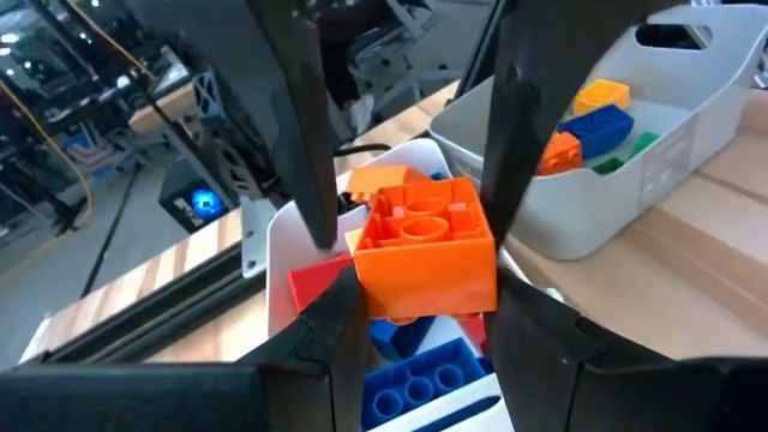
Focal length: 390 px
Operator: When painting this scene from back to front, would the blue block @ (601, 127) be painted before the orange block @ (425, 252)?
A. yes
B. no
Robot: A
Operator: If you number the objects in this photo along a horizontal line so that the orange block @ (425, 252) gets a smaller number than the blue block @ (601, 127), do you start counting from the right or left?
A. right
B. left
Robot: B
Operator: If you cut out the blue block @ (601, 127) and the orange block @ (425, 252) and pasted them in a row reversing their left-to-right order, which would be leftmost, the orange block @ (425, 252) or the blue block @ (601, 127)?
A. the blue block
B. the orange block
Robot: A
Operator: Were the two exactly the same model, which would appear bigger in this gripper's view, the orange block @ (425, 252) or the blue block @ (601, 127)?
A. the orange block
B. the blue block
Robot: A
